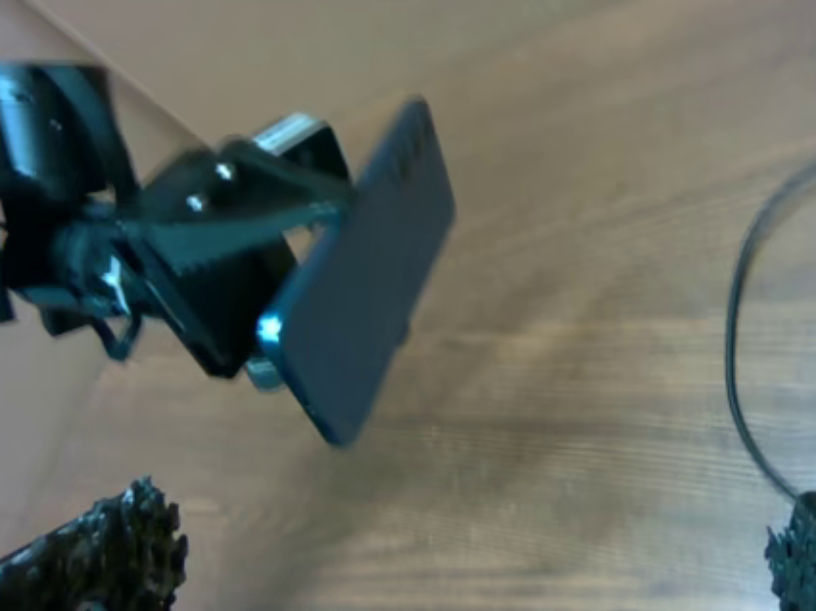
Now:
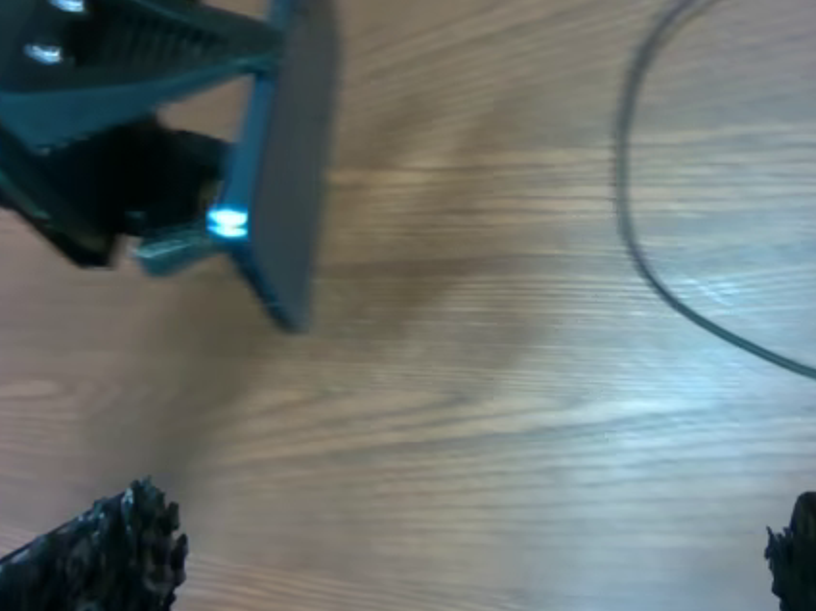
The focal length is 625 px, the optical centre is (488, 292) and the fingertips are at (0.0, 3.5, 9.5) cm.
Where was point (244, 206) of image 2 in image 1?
[286, 315]
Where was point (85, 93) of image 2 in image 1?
[208, 227]
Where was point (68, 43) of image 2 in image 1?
[213, 195]
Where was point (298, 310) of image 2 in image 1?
[349, 420]
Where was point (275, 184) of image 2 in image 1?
[326, 303]
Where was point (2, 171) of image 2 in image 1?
[157, 288]
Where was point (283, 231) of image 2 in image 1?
[329, 345]
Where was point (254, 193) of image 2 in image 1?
[296, 305]
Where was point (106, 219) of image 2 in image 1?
[234, 339]
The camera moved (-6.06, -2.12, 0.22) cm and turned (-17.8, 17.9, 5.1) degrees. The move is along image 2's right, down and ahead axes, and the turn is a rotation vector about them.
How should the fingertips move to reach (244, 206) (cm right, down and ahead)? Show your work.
Match in image 1: (286, 315)
Lens distortion: small
Without the rotation = (286, 315) rotated by (17.8, -17.9, -5.1) degrees = (17, 134)
Parallax in x = 17 - 244 = -227 px
Pixels from centre = 17 - 488 = -471 px
Depth = (focal length · move right - pixels from centre · move ahead) / parallax = (625 · (-6.06) - (-471) · 0.22) / (-227) = (-3787.5 - (-103.62)) / (-227) = -3683.88 / (-227) = 16.2 cm
Right of the camera = (x - centre x) · depth / focal length = (244 - 488) · 16.2 / 625 = -6.3 cm
Down from the camera = (y - centre y) · depth / focal length = (206 - 292) · 16.2 / 625 = -2.2 cm
Offset = (right, down, depth) - fingertips = (-6.3, -2.2, 16.2) - (0.0, 3.5, 9.5) = (-6.3, -5.7, 6.7) cm
Between the fingers? no
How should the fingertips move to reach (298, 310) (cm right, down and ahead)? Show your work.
Match in image 1: (349, 420)
Lens distortion: small
Without the rotation = (349, 420) rotated by (17.8, -17.9, -5.1) degrees = (130, 249)
Parallax in x = 130 - 298 = -168 px
Pixels from centre = 130 - 488 = -358 px
Depth = (focal length · move right - pixels from centre · move ahead) / parallax = (625 · (-6.06) - (-358) · 0.22) / (-168) = (-3787.5 - (-78.76)) / (-168) = -3708.74 / (-168) = 22.1 cm
Right of the camera = (x - centre x) · depth / focal length = (298 - 488) · 22.1 / 625 = -6.7 cm
Down from the camera = (y - centre y) · depth / focal length = (310 - 292) · 22.1 / 625 = 0.6 cm
Offset = (right, down, depth) - fingertips = (-6.7, 0.6, 22.1) - (0.0, 3.5, 9.5) = (-6.7, -2.9, 12.6) cm
Between the fingers? no
